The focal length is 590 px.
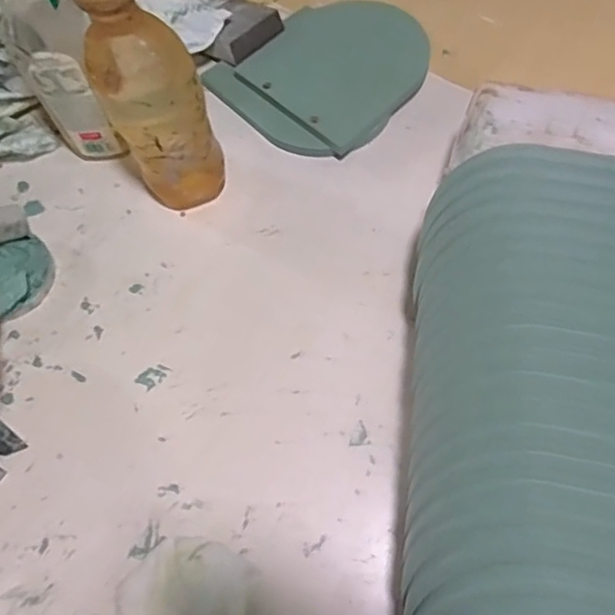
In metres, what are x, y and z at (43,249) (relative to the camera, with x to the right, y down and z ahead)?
(-0.226, -0.050, 0.540)

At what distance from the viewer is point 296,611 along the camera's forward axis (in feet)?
1.313

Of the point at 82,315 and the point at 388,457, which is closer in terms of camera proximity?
the point at 388,457

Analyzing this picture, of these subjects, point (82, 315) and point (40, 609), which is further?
point (82, 315)

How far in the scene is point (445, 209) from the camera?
41.2 centimetres

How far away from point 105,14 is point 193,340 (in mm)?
240

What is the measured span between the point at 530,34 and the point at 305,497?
0.566 metres

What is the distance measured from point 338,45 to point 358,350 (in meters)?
0.313

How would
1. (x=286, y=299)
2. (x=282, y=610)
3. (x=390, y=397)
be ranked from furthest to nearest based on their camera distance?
(x=286, y=299), (x=390, y=397), (x=282, y=610)

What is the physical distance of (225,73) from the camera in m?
0.612

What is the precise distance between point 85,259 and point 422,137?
1.095ft

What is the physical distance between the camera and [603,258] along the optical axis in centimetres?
35.3

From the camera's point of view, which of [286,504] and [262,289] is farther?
[262,289]

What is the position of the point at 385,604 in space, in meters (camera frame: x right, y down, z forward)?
(0.054, 0.201, 0.391)

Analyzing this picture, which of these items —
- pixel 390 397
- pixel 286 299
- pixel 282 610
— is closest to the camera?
pixel 282 610

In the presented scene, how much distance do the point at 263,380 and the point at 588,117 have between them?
32.4 cm

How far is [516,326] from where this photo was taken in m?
0.343

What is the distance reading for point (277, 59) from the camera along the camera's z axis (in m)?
0.599

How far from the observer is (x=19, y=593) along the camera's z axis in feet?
1.400

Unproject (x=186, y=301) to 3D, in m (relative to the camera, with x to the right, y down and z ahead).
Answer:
(-0.101, -0.005, 0.515)

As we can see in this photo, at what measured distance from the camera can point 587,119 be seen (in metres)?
0.429

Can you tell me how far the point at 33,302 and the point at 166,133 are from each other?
7.37 inches

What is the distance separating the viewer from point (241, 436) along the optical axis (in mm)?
458
